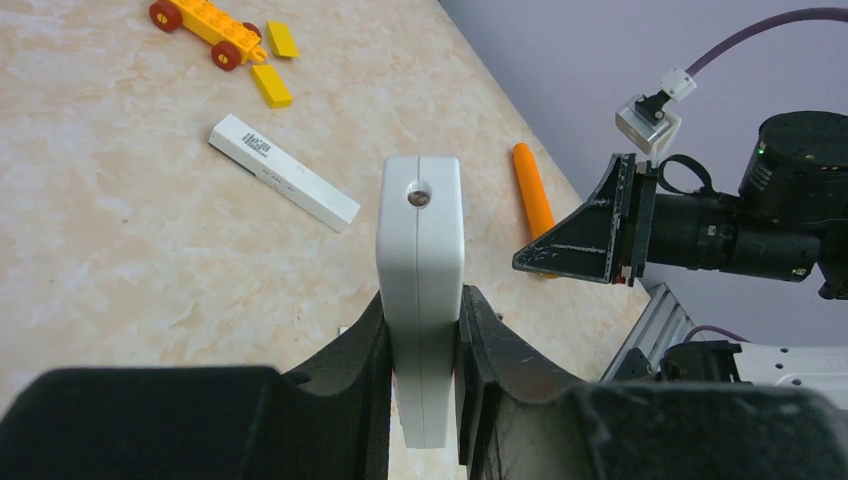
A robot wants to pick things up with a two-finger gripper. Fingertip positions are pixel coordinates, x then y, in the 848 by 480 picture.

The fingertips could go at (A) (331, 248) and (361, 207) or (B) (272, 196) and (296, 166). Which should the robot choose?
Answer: B

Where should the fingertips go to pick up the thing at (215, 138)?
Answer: [[266, 204], [303, 160]]

